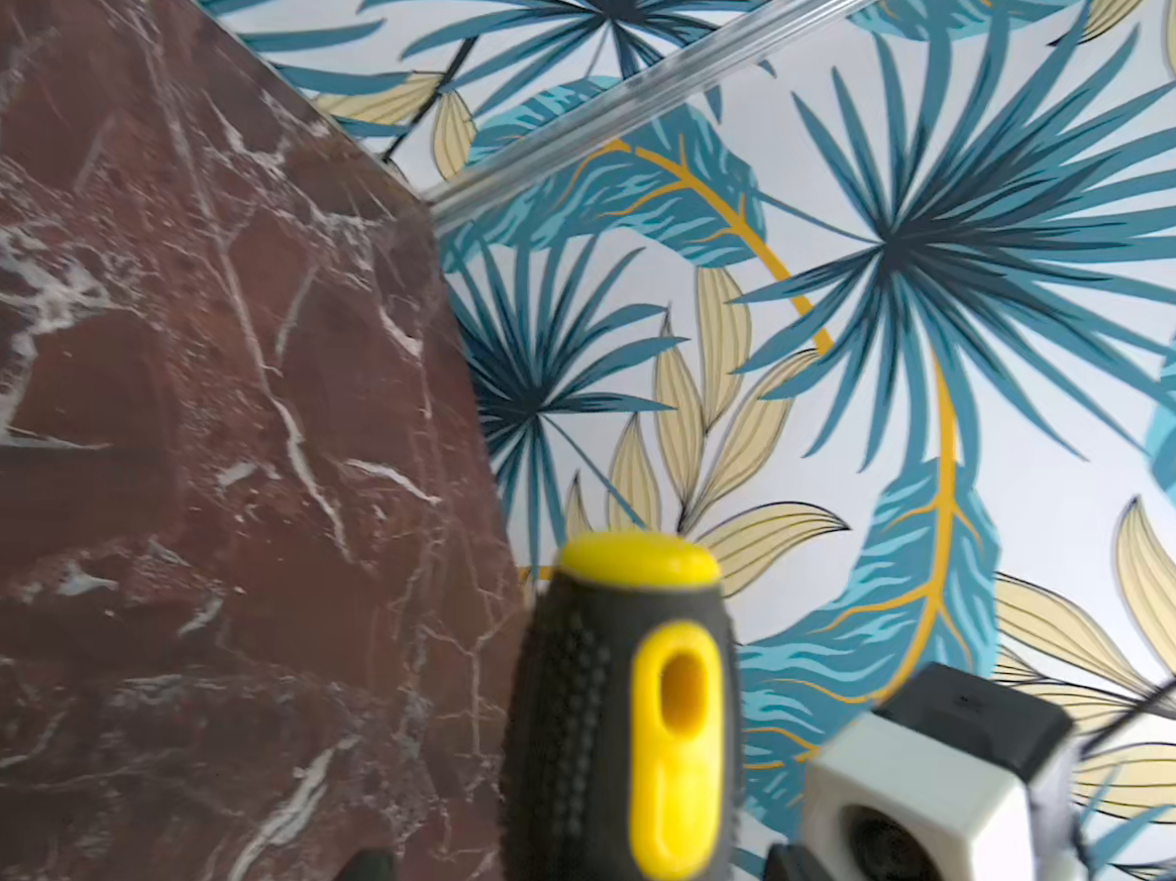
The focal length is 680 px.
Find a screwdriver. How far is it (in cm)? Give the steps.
Location: (618, 727)
Endpoints: (502, 813), (739, 813)
Size in pixels = 739 - 502 = 237 px
True size: about 2.4 cm
Depth = focal length * true size / size in pixels = 680 * 2.4 / 237 = 6.9 cm
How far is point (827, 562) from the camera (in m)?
0.69
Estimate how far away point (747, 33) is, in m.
0.73
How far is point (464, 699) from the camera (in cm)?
56.1
